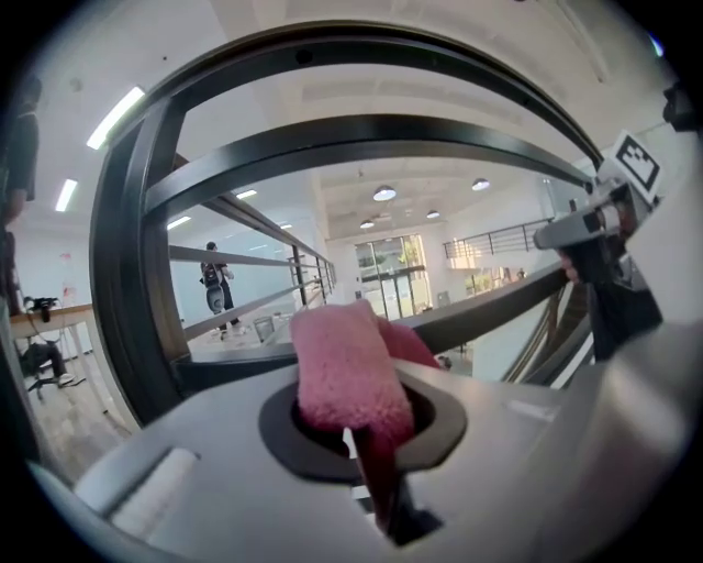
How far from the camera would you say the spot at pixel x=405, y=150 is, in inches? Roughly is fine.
5 inches
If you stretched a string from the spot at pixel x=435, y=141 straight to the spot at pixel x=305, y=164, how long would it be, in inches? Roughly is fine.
5 inches
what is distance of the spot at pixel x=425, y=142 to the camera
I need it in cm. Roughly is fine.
11 centimetres
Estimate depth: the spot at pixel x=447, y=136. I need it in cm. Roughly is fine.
11 centimetres
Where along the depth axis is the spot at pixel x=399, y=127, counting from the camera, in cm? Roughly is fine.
11 centimetres
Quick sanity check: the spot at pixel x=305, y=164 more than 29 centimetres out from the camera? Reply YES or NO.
NO
